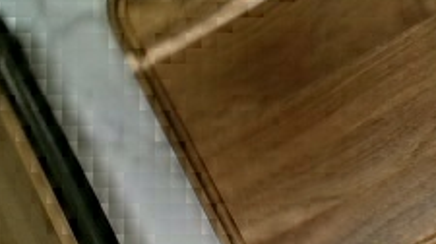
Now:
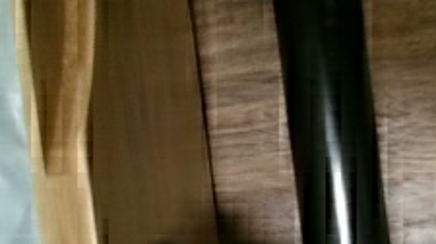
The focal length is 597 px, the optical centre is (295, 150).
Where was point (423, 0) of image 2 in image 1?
[430, 59]
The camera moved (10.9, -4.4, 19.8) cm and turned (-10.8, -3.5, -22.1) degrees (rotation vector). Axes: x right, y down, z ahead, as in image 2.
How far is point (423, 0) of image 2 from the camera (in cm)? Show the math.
In image 1: (430, 59)
Lens distortion: small
With the camera's turn undone = (430, 59) rotated by (10.8, 3.5, 22.1) degrees = (522, 9)
Disparity in x = 522 − 423 = 99 px
Pixels from centre = 522 − 295 = 227 px
Depth = (focal length × move right − pixels from centre × move ahead) / disparity = (597 × 10.9 − 227 × 19.8) / 99 = (6507.3 − 4494.6) / 99 = 2012.7 / 99 = 20.3 cm
